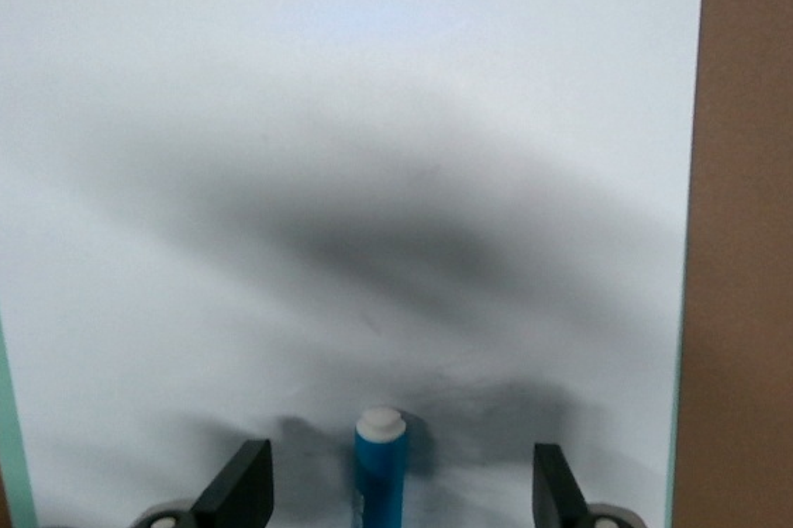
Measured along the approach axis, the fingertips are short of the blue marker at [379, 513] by 0.2 inches.
